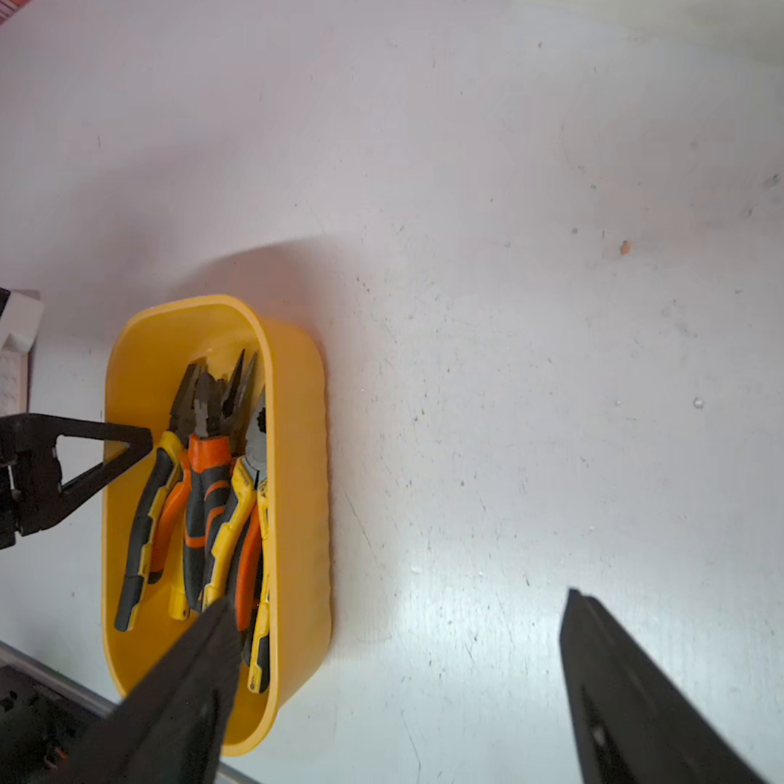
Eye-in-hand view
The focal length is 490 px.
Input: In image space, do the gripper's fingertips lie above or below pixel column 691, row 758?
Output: Above.
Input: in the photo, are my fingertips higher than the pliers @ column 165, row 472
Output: No.
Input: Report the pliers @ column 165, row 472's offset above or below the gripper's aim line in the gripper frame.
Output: Down by 14.6cm.
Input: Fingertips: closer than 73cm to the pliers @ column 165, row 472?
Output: Yes.
